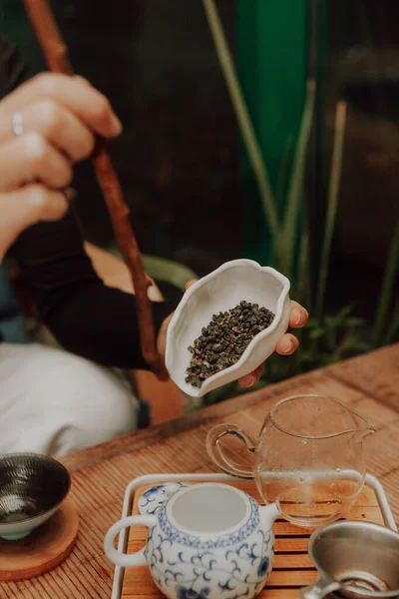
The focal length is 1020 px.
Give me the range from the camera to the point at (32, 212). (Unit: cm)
About 73.0 centimetres.

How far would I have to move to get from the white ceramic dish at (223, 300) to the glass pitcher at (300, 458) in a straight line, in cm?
About 14.0 centimetres.

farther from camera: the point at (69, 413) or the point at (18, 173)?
The point at (69, 413).

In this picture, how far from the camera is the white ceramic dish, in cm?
About 79.8 centimetres.

